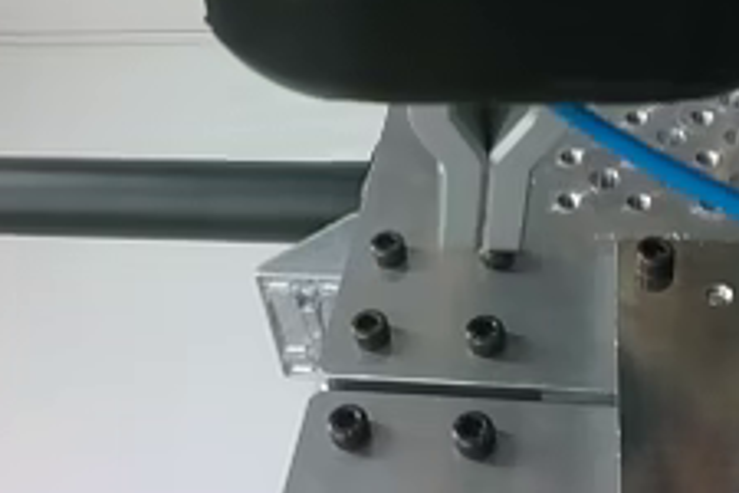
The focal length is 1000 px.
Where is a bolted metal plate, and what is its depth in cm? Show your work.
Position in the image: (399, 491)
Edge pixels: (293, 466), (615, 466)
Size in the image = 615 - 293 = 322 px
Physical size ≈ 7.3 cm
Distance = focal length * physical size / size in the image = 1000 * 7.3 / 322 = 22.7 cm
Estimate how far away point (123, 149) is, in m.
1.471
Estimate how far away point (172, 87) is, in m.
1.580
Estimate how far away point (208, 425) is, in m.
1.119
